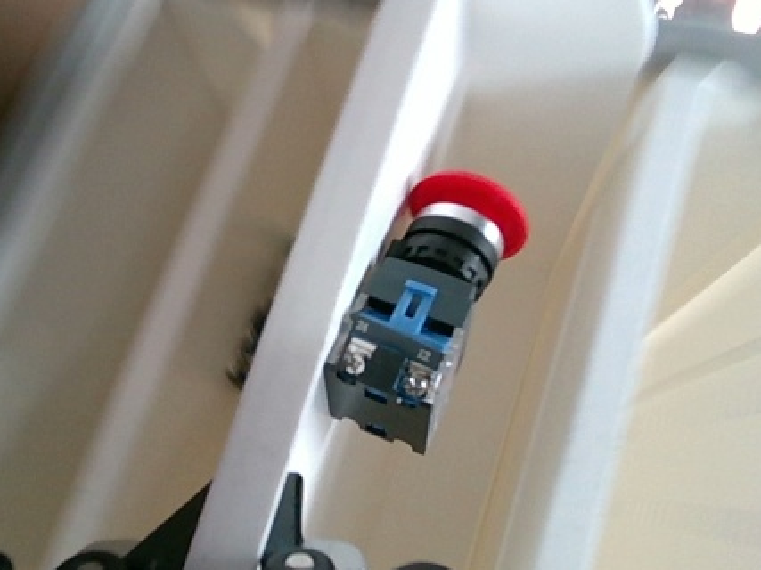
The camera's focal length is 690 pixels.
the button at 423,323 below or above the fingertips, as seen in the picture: above
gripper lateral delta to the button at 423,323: 4 centimeters to the right
